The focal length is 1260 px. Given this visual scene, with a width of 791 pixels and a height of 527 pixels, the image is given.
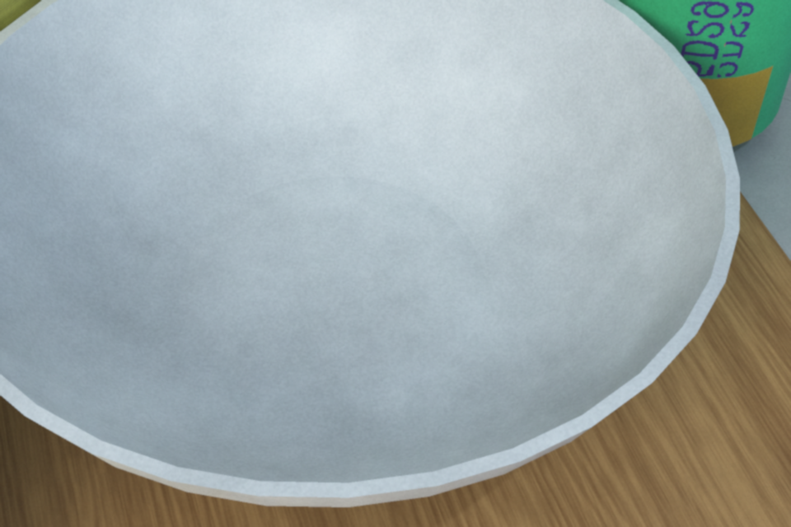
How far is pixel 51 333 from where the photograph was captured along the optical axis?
27.8 centimetres

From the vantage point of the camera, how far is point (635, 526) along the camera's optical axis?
0.27 m

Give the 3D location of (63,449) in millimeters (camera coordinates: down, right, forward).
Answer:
(42, -74, 281)

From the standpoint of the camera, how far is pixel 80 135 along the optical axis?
1.038ft

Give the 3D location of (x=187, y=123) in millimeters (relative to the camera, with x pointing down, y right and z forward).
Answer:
(-37, -55, 334)

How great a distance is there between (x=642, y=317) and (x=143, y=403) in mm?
110

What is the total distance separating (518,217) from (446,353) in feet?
0.15

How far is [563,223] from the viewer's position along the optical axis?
12.36 inches

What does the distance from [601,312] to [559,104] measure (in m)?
0.07

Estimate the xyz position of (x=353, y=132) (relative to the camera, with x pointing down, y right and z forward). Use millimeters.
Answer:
(-36, -11, 343)

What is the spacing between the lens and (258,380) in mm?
290

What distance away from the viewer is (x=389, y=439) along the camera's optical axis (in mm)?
277

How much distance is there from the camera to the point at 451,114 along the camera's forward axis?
0.34m

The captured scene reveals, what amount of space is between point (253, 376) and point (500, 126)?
9.7 cm

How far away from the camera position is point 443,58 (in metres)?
0.34

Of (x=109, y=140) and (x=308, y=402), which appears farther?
(x=109, y=140)

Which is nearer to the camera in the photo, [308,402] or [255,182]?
[308,402]

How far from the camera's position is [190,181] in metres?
0.33

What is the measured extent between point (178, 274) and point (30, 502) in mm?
68

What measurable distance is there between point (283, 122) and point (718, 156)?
0.398 ft

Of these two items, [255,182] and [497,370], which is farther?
[255,182]
